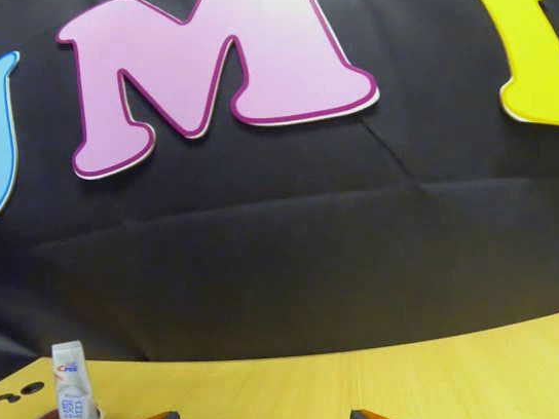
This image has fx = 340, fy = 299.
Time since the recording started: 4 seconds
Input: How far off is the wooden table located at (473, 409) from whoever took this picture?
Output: 230 millimetres
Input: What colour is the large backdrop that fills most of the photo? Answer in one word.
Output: Black
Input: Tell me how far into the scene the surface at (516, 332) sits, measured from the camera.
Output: 343 millimetres
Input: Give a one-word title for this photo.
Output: Letters
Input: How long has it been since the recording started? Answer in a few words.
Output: 4 seconds
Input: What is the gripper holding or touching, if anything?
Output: The gripper doesn't appear to be holding or touching anything.
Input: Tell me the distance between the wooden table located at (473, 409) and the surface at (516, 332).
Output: 179 millimetres
